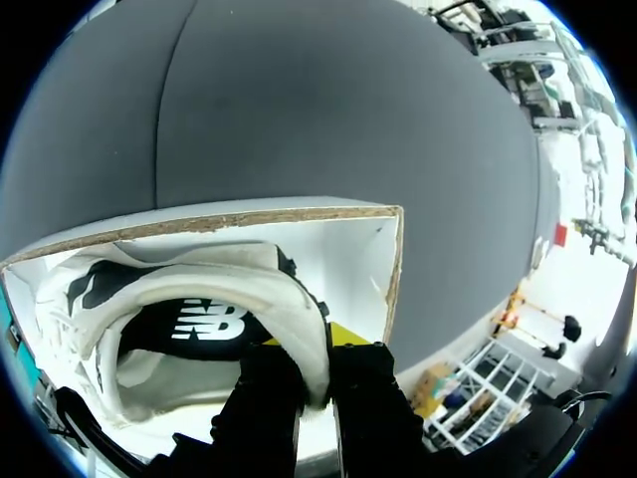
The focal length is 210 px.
distance camera the heel collar at [300, 319]
In millimeters, please. No need to be exact. Say it as you would aloud.
Answer: Eighty-four millimetres.
distance camera the point at [364, 192]
In millimeters, please. No need to be exact. Say it as you would aloud.
Answer: Two hundred six millimetres.
distance camera the point at [470, 383]
In millimeters, please. No need to be exact. Say it as you would aloud.
Answer: Two thousand one hundred sixty-seven millimetres.
